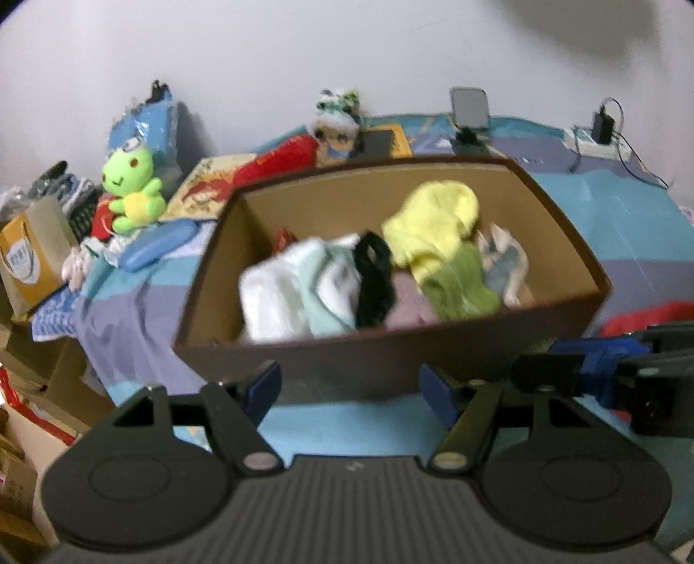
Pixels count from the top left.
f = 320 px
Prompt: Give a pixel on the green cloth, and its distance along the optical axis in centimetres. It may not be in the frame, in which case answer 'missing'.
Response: x=460, y=286, 24 centimetres

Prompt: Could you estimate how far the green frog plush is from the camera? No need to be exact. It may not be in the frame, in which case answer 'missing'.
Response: approx. 49 centimetres

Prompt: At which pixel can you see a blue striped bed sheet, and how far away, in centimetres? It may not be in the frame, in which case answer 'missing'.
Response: x=356, y=425, 25 centimetres

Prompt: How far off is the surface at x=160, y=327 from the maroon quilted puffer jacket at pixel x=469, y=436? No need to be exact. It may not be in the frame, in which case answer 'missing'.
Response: missing

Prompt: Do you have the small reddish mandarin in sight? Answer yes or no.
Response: no

